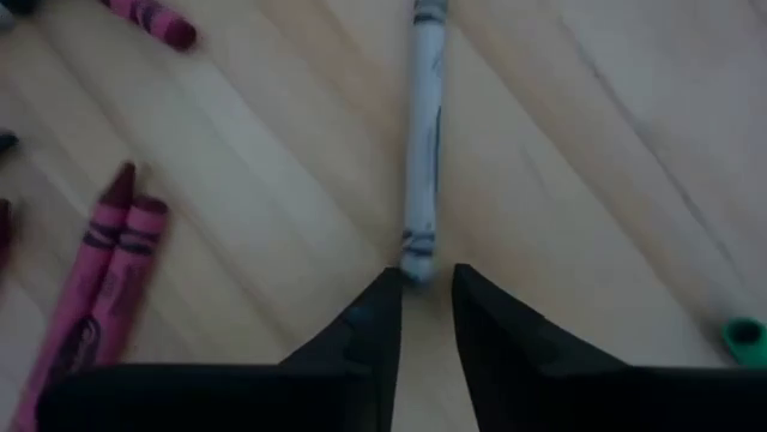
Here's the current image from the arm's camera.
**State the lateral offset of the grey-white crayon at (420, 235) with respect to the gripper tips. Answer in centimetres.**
0.2 cm left

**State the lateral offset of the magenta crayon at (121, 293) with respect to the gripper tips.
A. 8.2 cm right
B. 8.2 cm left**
B.

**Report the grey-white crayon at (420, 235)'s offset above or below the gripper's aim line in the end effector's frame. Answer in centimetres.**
1.5 cm up

